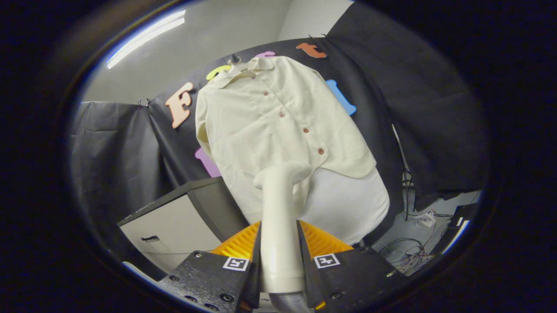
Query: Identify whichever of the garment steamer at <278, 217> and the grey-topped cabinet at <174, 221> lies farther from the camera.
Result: The grey-topped cabinet
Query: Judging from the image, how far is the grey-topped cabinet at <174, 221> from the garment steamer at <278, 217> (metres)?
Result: 0.239m
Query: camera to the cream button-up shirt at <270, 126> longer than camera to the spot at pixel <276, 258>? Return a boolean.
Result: True
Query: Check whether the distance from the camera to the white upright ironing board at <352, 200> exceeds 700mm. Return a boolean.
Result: False
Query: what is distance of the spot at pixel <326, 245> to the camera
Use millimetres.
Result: 86mm
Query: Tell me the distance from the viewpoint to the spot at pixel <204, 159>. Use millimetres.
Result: 720mm
